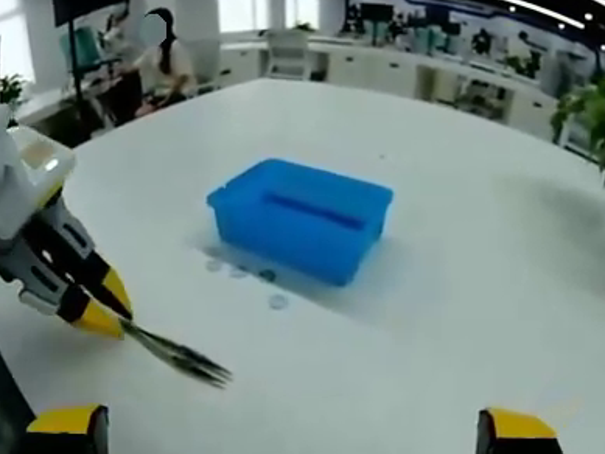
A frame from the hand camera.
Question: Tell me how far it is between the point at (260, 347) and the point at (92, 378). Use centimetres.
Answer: about 14.6 cm

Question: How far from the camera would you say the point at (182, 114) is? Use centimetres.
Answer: about 79.9 cm

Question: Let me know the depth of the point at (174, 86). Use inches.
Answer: about 77.7 in

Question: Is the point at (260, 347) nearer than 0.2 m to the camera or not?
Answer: no

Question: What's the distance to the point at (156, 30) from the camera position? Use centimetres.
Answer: about 173.7 cm

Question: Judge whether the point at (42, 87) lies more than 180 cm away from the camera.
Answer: yes

